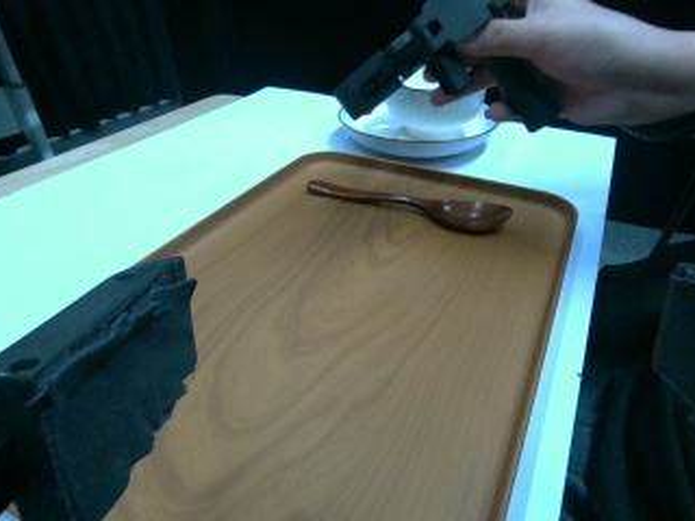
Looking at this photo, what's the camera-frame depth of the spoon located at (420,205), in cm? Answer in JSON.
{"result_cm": 39.6}
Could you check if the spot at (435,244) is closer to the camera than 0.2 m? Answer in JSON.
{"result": false}
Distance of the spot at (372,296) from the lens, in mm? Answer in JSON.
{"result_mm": 311}
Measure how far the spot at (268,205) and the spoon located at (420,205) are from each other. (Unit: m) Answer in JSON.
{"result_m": 0.132}
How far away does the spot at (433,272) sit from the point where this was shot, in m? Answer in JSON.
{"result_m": 0.331}
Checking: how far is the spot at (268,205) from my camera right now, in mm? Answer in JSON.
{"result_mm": 418}
